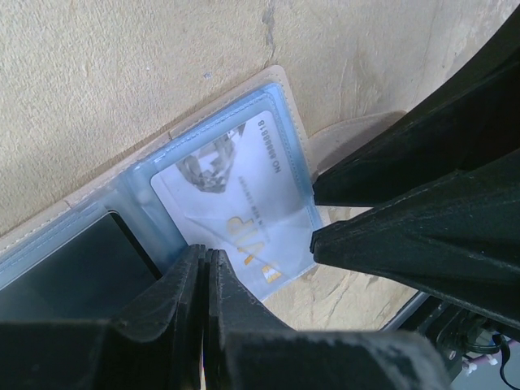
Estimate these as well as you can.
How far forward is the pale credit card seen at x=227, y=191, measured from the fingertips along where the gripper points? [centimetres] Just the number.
2.3

